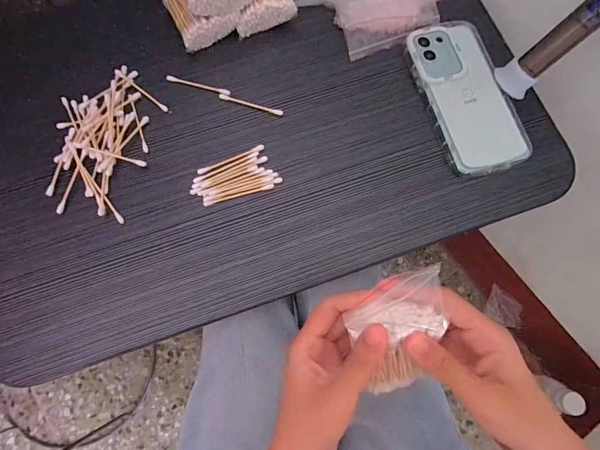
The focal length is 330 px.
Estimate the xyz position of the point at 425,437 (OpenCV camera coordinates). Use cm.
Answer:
(12.3, 20.9, 32.6)

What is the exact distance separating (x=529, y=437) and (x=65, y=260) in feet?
1.245

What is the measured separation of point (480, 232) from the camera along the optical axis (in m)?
0.667

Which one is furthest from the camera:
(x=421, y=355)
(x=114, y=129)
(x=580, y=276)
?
(x=580, y=276)

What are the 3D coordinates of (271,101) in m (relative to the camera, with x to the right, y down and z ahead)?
(-0.031, -0.128, 0.348)

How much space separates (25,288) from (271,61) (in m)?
0.330

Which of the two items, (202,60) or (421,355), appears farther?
(202,60)

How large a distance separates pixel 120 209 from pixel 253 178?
13.0 centimetres

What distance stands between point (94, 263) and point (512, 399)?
0.341 metres

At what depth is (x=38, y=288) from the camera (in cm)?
28.3

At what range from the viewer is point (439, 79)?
0.350 meters

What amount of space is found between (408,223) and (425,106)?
0.417ft

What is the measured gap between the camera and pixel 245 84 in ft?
1.162

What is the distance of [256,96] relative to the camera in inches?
13.76

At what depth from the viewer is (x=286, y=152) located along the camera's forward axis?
33.3 cm

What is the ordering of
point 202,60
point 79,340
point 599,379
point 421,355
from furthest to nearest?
1. point 599,379
2. point 202,60
3. point 79,340
4. point 421,355

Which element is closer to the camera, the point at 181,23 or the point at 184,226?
the point at 184,226

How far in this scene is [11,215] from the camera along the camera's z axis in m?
0.306

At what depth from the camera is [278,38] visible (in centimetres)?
37.4

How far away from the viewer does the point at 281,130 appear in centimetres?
34.0

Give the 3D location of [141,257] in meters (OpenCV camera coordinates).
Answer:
(-0.150, 0.031, 0.302)

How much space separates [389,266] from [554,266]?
1.037 ft

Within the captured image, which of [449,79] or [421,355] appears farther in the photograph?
[449,79]
